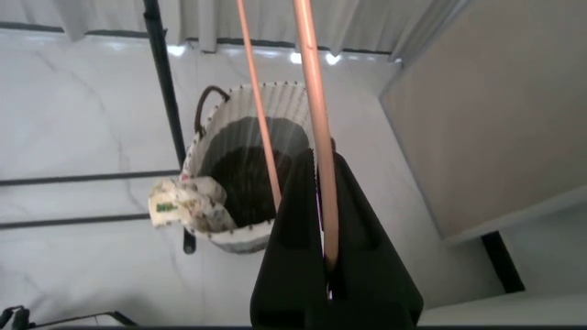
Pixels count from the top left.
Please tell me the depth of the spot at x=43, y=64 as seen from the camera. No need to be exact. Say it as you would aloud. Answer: One hundred nineteen centimetres.
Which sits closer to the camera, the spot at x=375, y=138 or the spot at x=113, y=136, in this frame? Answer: The spot at x=113, y=136.
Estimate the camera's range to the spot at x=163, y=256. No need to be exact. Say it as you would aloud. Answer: Ninety-eight centimetres.
